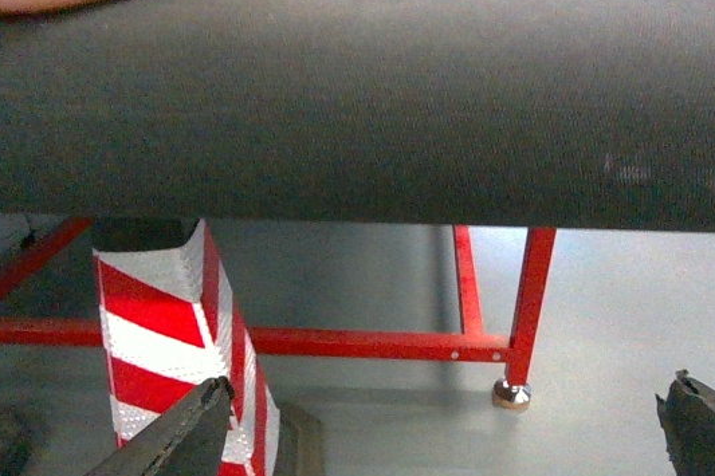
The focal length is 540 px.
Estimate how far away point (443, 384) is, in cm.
114.0
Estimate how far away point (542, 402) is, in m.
1.10
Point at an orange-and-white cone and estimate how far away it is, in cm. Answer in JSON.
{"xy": [175, 333], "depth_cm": 65.2}
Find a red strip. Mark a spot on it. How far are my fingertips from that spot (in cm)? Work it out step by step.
Where the fingertips would meet: at (441, 393), depth ≈ 10.1 cm
Red strip: at (145, 306), depth ≈ 63.4 cm
Ahead = object depth - fingertip depth = 63.4 - 10.1 = 53.3 cm
Right of the fingertips ≈ -30.3 cm
Down from the fingertips ≈ 1.8 cm
Total distance = √(ahead² + right² + down²) = √(53.3² + (-30.3)² + 1.8²) = 61.3 cm
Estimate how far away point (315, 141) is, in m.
0.20
